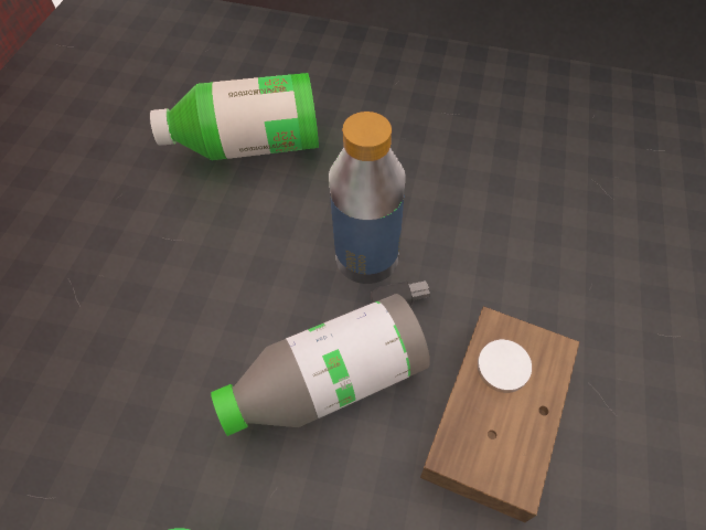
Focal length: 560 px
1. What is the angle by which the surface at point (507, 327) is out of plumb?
90°.
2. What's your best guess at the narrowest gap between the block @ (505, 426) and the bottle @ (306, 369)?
2.1 cm.
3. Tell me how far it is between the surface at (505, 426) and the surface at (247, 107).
32.4 cm.
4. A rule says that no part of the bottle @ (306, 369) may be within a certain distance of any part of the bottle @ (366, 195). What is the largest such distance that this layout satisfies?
3.3 cm.
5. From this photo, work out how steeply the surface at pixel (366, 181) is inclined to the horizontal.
65°.
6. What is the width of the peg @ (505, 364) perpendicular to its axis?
3.7 cm.
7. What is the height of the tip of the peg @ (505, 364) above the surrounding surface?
0.6 cm.
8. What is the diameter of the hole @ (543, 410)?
0.7 cm.
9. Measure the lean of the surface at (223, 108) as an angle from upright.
59°.
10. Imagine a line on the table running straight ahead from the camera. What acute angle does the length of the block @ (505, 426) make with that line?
27°.
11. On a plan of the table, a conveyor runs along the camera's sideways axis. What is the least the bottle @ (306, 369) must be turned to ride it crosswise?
68°.
